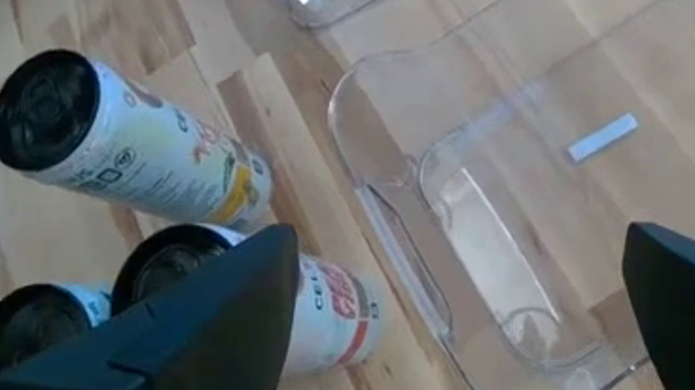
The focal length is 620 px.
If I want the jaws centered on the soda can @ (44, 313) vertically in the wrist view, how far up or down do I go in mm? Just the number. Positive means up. -83
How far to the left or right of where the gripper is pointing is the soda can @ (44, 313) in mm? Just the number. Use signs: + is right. -146
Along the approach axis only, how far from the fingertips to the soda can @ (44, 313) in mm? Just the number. 92
